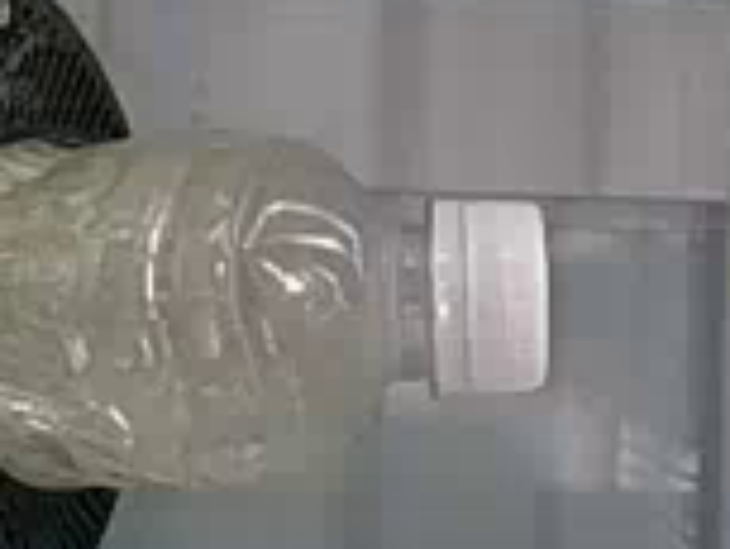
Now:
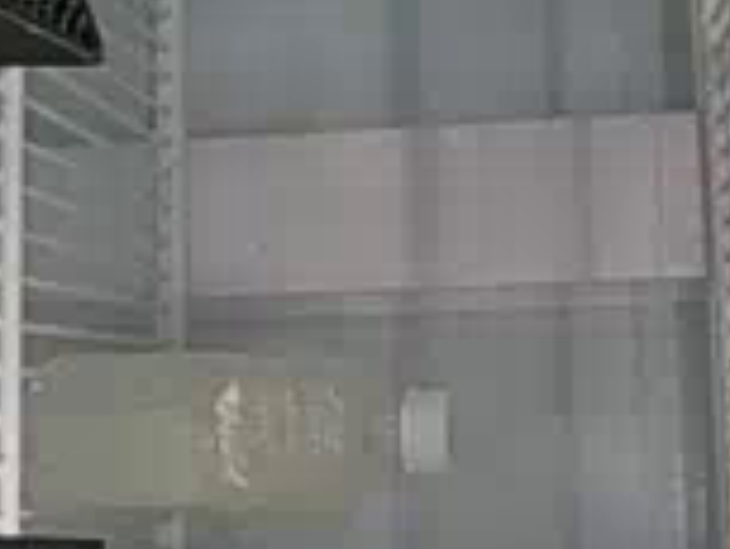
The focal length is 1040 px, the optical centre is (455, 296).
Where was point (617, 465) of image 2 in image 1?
[609, 418]
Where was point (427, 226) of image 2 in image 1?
[401, 115]
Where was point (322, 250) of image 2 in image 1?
[268, 135]
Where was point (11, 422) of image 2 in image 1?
out of view
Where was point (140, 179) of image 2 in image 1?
hidden
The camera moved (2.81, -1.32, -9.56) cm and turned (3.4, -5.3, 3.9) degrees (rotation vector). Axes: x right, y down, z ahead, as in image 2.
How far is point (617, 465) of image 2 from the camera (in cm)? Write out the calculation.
Same point in image 1: (609, 418)
Lens distortion: small
Corrected for the turn = (609, 418) rotated by (-3.4, 5.3, -3.9) degrees = (721, 470)
Disparity in x = 721 - 617 = 104 px
Pixels from centre = 721 - 455 = 266 px
Depth = (focal length · move right - pixels from centre · move ahead) / disparity = (1040 · 2.81 - 266 · (-9.56)) / 104 = (2922.4 - (-2542.96)) / 104 = 5465.36 / 104 = 52.6 cm
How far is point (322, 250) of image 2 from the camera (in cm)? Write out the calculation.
Same point in image 1: (268, 135)
Lens distortion: small
Corrected for the turn = (268, 135) rotated by (-3.4, 5.3, -3.9) degrees = (359, 209)
Disparity in y = 209 - 250 = -41 px
Pixels from centre = 209 - 296 = -87 px
Depth = (focal length · move down - pixels from centre · move ahead) / disparity = (1040 · (-1.32) - (-87) · (-9.56)) / (-41) = (-1372.8 - 831.72) / (-41) = -2204.52 / (-41) = 53.8 cm
